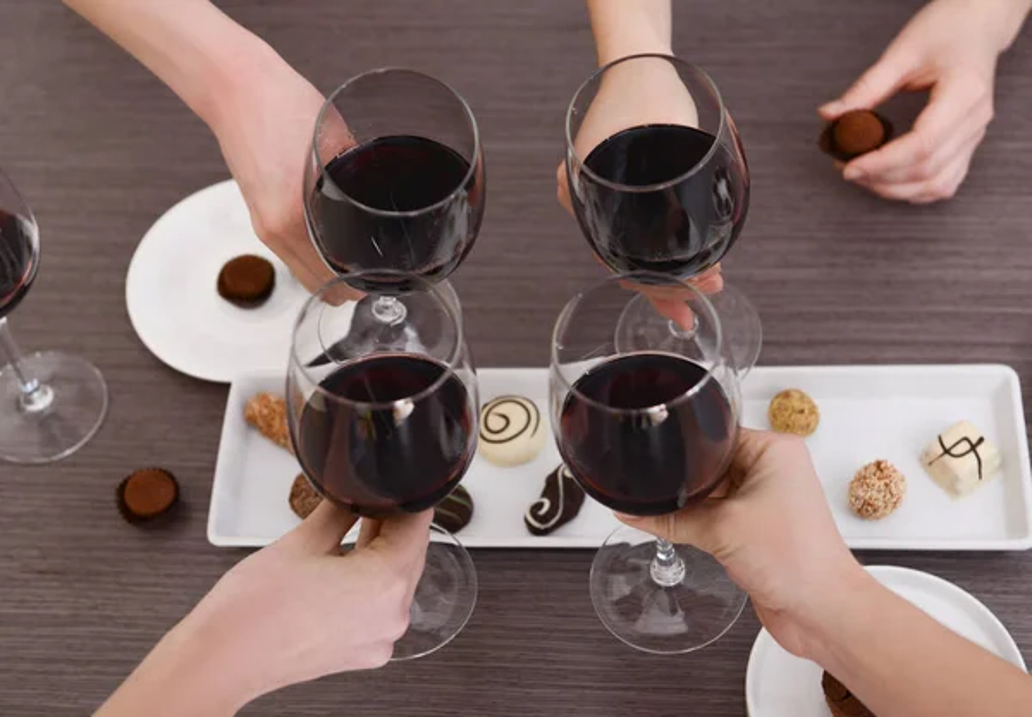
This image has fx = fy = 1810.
I need the length of the cocoa dusted truffle @ [855, 134]. Report lengths in meters.
Answer: 0.040 meters.
need width of the white chocolate square
Report lengths in meters.
Answer: 0.036 meters.
How wide does the wine glass @ [391, 428] measure? Report lengths in meters.
Answer: 0.079 meters.
